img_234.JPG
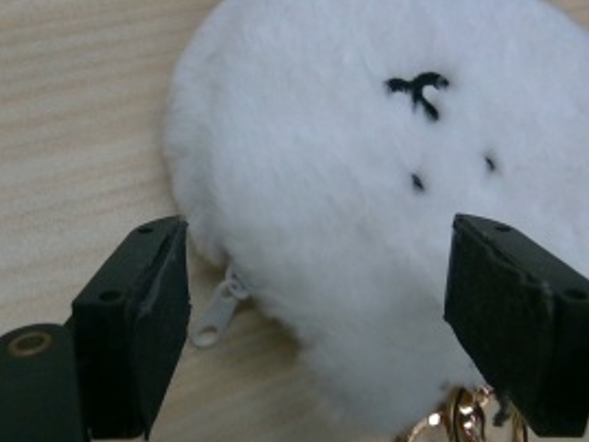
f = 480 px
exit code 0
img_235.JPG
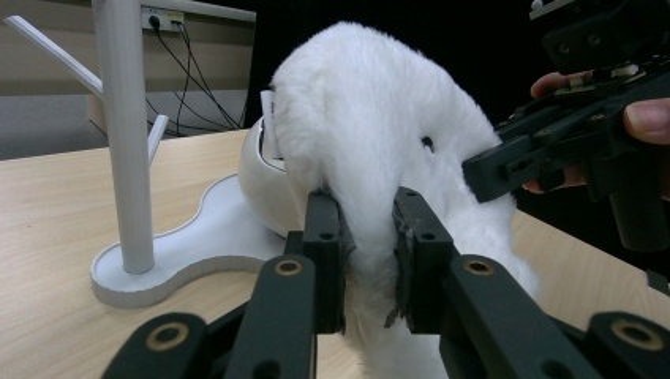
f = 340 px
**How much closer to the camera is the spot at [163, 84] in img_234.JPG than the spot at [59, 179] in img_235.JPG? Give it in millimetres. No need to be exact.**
192 mm

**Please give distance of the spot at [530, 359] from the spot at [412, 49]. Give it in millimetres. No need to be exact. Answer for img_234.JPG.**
about 96 mm

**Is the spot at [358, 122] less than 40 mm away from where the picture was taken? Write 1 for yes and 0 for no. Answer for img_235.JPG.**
0

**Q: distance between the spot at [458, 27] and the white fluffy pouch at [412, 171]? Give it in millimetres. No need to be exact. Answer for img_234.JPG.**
about 51 mm

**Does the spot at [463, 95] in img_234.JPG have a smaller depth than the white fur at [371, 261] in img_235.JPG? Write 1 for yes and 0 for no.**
0

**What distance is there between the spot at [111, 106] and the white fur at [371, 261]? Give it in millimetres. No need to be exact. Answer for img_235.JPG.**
about 167 mm

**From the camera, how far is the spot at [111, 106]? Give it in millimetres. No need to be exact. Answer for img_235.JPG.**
about 179 mm

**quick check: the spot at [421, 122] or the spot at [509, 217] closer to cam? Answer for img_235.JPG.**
the spot at [421, 122]

